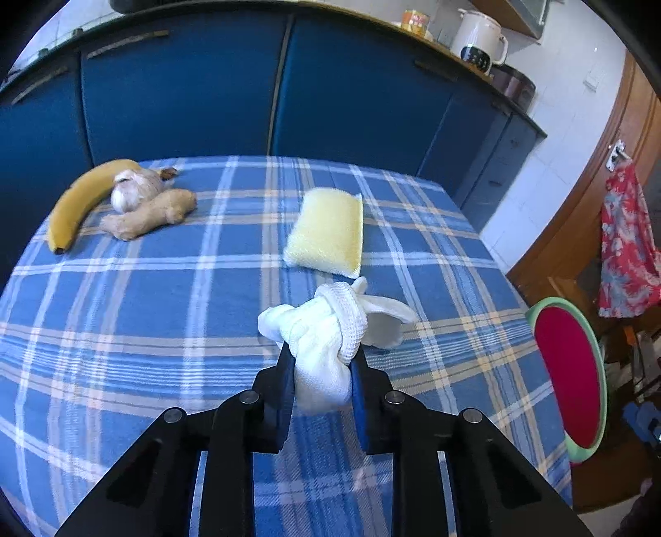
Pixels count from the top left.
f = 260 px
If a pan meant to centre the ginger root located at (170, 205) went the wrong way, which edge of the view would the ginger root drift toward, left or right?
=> left
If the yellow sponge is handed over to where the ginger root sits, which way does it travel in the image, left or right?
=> left
